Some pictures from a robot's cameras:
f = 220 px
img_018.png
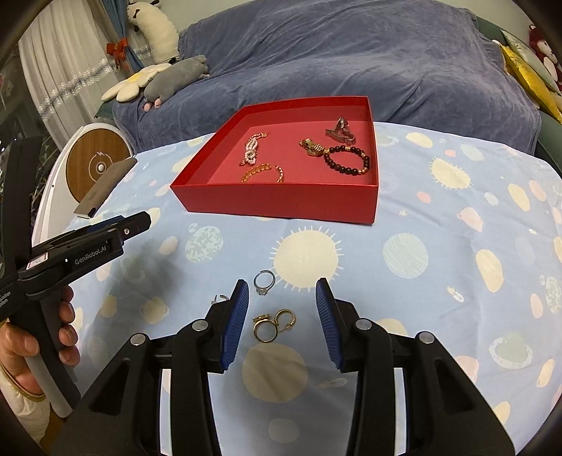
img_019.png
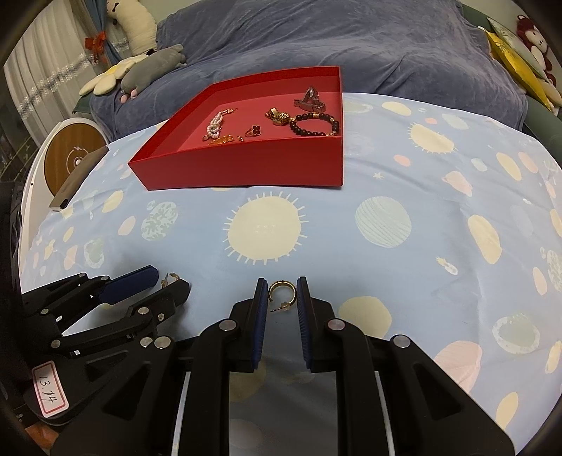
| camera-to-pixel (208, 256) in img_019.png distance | 0.166 metres |
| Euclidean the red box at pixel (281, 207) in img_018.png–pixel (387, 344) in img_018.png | 0.173 metres |
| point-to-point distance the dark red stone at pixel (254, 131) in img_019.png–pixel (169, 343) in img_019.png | 0.251 metres |
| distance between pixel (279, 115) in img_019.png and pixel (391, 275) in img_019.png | 0.230 metres |
